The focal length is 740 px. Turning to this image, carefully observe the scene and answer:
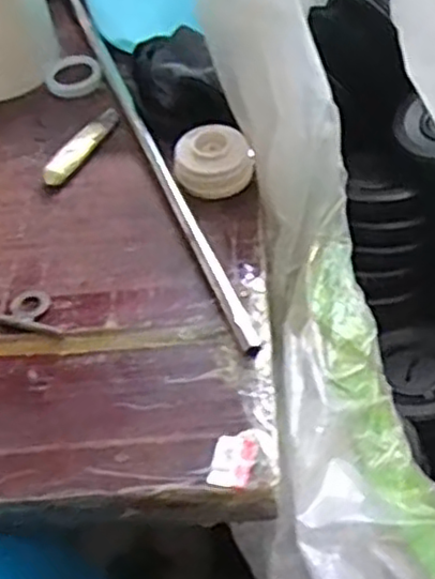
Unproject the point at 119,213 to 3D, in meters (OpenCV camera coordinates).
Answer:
(-0.081, -0.063, 0.613)

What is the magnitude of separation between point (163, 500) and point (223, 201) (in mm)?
252

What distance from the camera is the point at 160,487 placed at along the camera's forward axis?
0.475 meters

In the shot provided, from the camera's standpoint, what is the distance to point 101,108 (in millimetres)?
676

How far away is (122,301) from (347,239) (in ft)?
0.675

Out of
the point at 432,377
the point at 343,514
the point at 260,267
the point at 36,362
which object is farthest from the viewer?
the point at 432,377

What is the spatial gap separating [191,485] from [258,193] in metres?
0.255

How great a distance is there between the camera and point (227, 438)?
49.4 centimetres

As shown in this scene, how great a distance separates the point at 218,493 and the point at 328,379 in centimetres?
11.8

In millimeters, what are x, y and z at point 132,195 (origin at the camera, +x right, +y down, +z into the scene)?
(-72, -79, 621)

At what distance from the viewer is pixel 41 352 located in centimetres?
53.6

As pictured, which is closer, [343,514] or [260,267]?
[343,514]

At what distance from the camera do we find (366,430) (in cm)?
52.3

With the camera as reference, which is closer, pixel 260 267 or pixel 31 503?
pixel 31 503

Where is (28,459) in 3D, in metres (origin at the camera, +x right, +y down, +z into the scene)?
(-0.126, 0.114, 0.493)

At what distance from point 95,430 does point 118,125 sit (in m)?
0.284

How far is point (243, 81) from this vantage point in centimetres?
58.9

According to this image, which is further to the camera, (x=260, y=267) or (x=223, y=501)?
(x=260, y=267)

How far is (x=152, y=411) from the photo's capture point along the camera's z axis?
50.7cm

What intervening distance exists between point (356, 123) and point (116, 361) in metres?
0.379

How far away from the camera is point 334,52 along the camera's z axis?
0.764 meters

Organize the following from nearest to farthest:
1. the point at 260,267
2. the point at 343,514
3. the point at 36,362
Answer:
the point at 343,514, the point at 36,362, the point at 260,267

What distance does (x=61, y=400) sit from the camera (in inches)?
20.44
